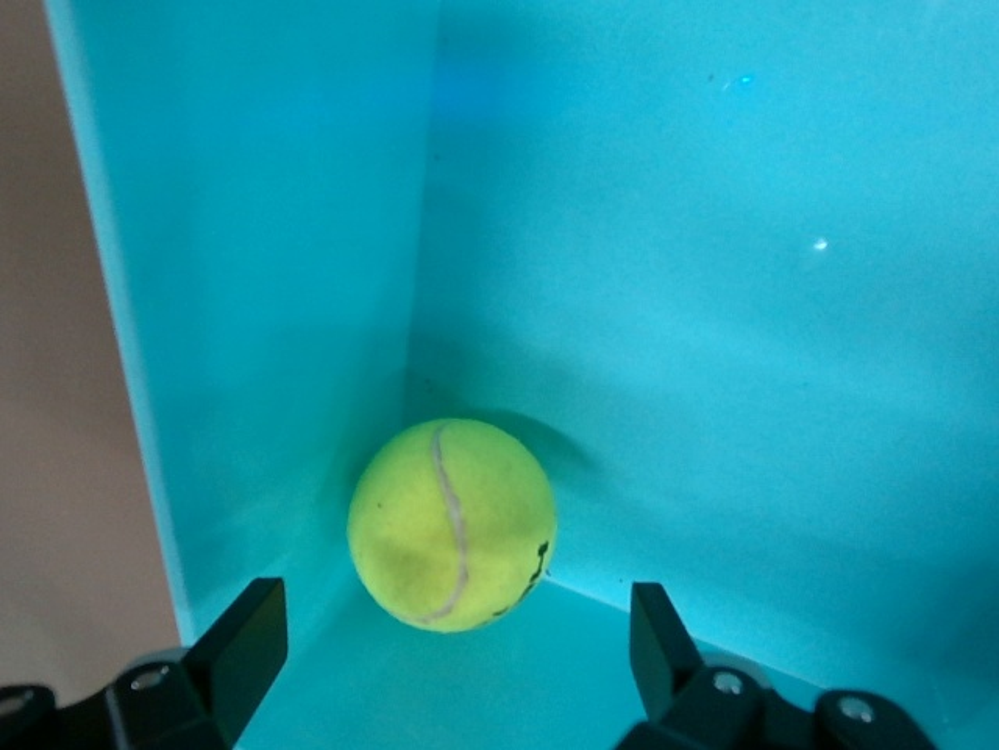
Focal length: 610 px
Q: Tell me how wide the tennis ball is.
A: 12.7 cm
B: 6.2 cm
C: 25.8 cm
D: 3.1 cm
A: B
Q: Depth comparison between the blue bin and the tennis ball: which is farther?
A: the blue bin
B: the tennis ball
A: B
